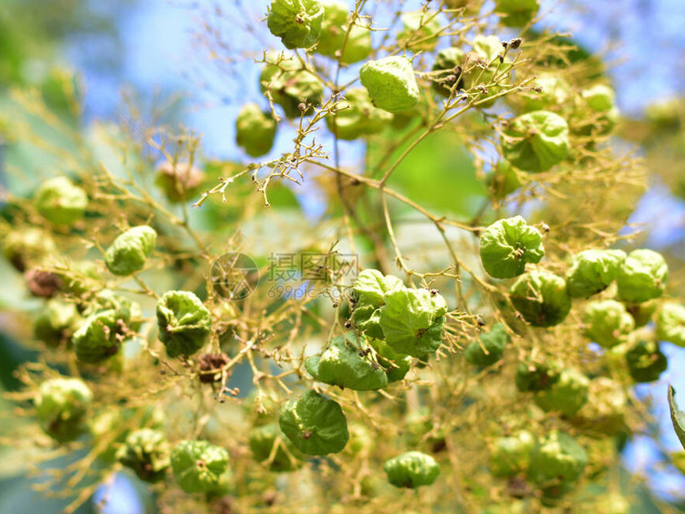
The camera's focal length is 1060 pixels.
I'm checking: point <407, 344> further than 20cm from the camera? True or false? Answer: True
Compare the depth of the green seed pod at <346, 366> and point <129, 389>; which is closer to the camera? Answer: The green seed pod at <346, 366>
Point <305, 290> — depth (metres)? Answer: About 0.459m
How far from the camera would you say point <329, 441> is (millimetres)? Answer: About 411mm
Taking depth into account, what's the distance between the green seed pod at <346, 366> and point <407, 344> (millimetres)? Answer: About 25mm
